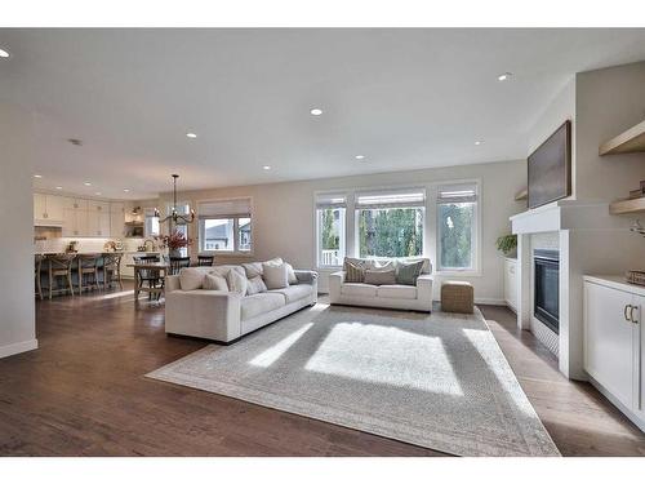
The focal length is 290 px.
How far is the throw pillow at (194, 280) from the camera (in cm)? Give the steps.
Edge pixels: (179, 276), (204, 275)
Physical size ≈ 31.8 cm
Apparent size = √((204 − 179)² + (276 − 275)²) = 25 px
Depth = focal length × physical size ÷ apparent size = 290 × 31.8 ÷ 25 = 368.9 cm
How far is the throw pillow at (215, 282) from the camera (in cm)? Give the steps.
Edge pixels: (202, 284), (228, 285)
Physical size ≈ 31.8 cm
Apparent size = √((228 − 202)² + (285 − 284)²) = 26 px
Depth = focal length × physical size ÷ apparent size = 290 × 31.8 ÷ 26 = 354.7 cm
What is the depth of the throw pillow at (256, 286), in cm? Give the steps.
Edge pixels: (247, 288), (266, 288)
Physical size ≈ 29.9 cm
Apparent size = 266 − 247 = 19 px
Depth = focal length × physical size ÷ apparent size = 290 × 29.9 ÷ 19 = 456.4 cm
